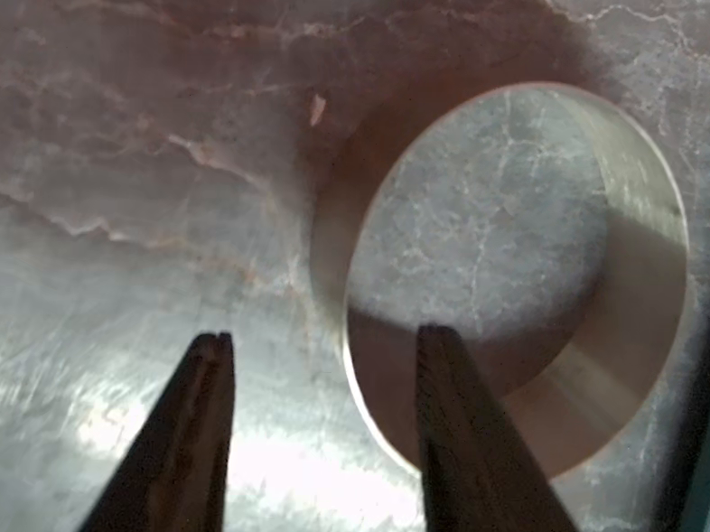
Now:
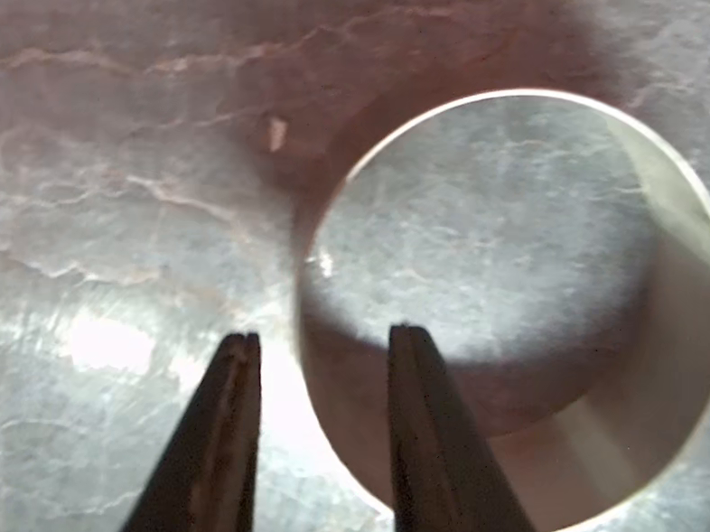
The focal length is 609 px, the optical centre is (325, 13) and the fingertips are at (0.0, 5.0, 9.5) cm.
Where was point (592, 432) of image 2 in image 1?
[543, 406]
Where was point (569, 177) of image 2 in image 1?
[553, 176]
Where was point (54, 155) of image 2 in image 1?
[97, 107]
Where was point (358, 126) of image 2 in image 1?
[389, 110]
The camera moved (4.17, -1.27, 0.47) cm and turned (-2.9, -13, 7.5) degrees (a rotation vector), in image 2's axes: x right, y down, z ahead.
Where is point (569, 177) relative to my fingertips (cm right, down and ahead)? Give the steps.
Match in image 1: (553, 176)
Lens distortion: small
Corrected for the turn = (553, 176) rotated by (2.9, 13, -7.5) degrees = (745, 117)
Shift in x = 745 − 569 = 176 px
Pixels from centre = 745 − 325 = 420 px
Depth = (focal length × move right − pixels from centre × move ahead) ÷ shift = (609 × 4.17 − 420 × 0.47) ÷ 176 = (2539.53 − 197.4) ÷ 176 = 2342.13 ÷ 176 = 13.3 cm
Right of the camera ≈ 5.3 cm
Down from the camera ≈ 3.4 cm
From the fingertips = (right, down, depth) − fingertips = (5.3, 3.4, 13.3) − (0.0, 5.0, 9.5) = (5.3, -1.6, 3.8) cm
Would closing now pinch that exact spot? no
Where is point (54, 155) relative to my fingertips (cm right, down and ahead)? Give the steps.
Match in image 1: (97, 107)
Lens distortion: small
Corrected for the turn = (97, 107) rotated by (2.9, 13, -7.5) degrees = (256, 90)
Shift in x = 256 − 54 = 202 px
Pixels from centre = 256 − 325 = -69 px
Depth = (focal length × move right − pixels from centre × move ahead) ÷ shift = (609 × 4.17 − (-69) × 0.47) ÷ 202 = (2539.53 − (-32.43)) ÷ 202 = 2571.96 ÷ 202 = 12.7 cm
Right of the camera ≈ -5.6 cm
Down from the camera ≈ 2.8 cm
From the fingertips = (right, down, depth) − fingertips = (-5.6, 2.8, 12.7) − (0.0, 5.0, 9.5) = (-5.6, -2.2, 3.2) cm
Would closing now pinch that exact spot? no
